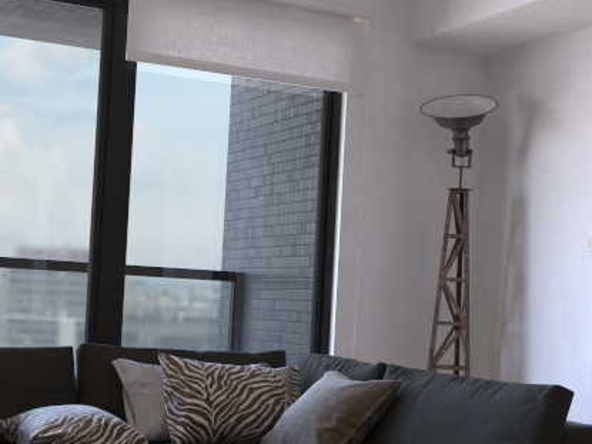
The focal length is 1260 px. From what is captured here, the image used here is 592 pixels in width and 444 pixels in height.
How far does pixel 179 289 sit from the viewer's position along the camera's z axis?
17.1 feet

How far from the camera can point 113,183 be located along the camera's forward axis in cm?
510

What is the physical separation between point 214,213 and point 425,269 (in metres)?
0.98

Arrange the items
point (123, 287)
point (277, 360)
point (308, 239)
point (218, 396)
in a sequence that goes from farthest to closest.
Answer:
point (308, 239), point (123, 287), point (277, 360), point (218, 396)

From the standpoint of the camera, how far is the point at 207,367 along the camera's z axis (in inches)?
171

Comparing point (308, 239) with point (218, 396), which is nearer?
point (218, 396)

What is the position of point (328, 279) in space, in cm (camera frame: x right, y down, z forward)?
(14, 25, 545)

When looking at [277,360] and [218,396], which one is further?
[277,360]

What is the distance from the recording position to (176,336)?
17.1ft

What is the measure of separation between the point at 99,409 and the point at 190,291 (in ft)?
3.79

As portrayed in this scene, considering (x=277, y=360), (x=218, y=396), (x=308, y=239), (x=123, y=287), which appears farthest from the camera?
(x=308, y=239)

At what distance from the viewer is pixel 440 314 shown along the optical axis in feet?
18.4

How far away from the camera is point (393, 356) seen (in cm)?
550

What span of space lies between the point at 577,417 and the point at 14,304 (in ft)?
7.24

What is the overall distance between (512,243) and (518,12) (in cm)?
106

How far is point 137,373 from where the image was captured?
14.5ft

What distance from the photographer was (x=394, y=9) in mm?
5575

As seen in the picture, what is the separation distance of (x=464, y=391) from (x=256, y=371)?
102 centimetres

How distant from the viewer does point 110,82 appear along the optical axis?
5.11 meters

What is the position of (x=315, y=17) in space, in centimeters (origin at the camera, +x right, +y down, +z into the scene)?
(9, -86, 541)

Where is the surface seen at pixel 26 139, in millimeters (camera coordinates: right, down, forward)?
(-1011, -310, 5011)

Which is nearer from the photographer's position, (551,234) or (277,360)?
(277,360)

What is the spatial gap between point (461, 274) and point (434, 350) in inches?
14.0
